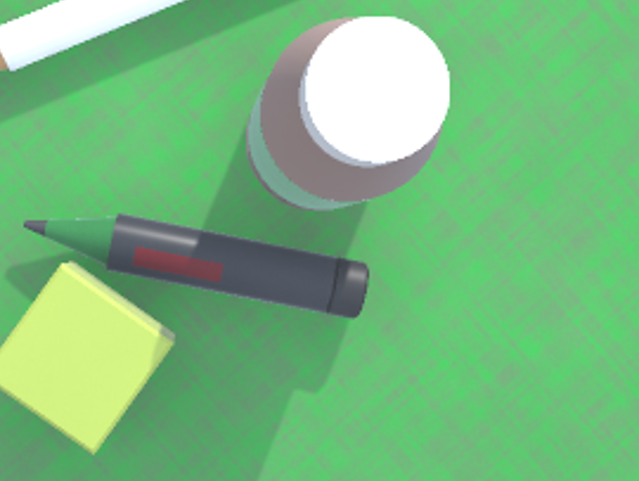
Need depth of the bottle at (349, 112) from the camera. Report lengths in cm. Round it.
23cm
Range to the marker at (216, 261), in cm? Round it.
32cm
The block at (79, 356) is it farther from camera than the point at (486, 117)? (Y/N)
N
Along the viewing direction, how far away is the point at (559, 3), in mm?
350mm
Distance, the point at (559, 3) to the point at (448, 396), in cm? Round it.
12cm
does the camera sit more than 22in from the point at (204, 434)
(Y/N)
N
